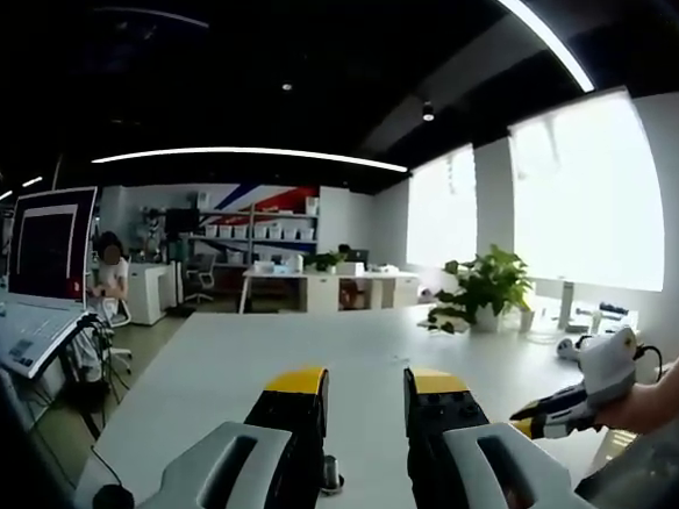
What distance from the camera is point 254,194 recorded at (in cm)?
468.3

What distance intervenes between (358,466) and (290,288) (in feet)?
12.51

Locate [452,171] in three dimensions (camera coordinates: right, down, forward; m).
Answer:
(1.801, -1.355, 3.482)

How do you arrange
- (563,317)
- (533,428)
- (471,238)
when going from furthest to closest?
1. (471,238)
2. (563,317)
3. (533,428)

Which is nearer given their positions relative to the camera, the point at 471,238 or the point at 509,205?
the point at 509,205

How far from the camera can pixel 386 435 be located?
318 millimetres

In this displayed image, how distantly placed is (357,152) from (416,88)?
2.02 m

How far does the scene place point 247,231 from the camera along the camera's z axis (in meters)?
4.51

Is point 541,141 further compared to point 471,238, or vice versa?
point 471,238

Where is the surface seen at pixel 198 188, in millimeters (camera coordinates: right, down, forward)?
(-2925, -1345, 4311)

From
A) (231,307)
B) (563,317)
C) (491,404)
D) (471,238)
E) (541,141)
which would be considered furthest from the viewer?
(231,307)

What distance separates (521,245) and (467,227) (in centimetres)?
91.2

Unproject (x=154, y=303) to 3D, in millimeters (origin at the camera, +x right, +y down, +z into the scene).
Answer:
(-2489, 630, 2523)

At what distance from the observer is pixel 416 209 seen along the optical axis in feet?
13.93

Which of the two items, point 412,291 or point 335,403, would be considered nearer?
point 335,403

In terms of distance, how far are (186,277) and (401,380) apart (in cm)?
438.2

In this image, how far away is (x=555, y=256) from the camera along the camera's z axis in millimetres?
1849

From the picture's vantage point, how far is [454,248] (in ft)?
10.95

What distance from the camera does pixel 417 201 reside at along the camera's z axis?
4224 millimetres

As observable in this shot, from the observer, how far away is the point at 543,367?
1.432 feet

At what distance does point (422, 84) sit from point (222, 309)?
14.156 feet

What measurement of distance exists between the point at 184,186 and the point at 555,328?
5698 millimetres

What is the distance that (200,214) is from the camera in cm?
432.3
